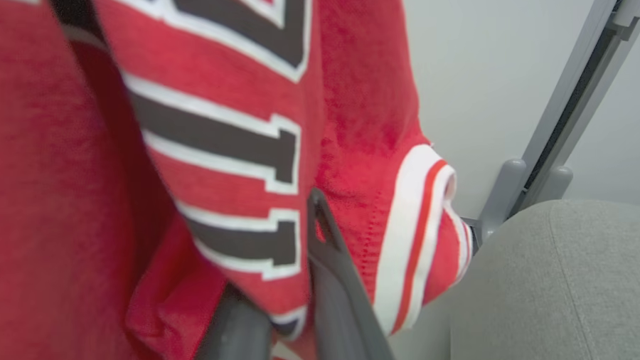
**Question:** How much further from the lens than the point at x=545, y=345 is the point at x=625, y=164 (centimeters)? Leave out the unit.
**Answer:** 33.0

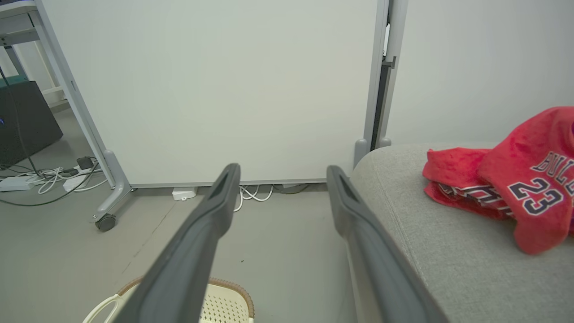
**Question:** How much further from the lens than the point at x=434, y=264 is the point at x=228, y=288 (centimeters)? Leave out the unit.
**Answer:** 18.9

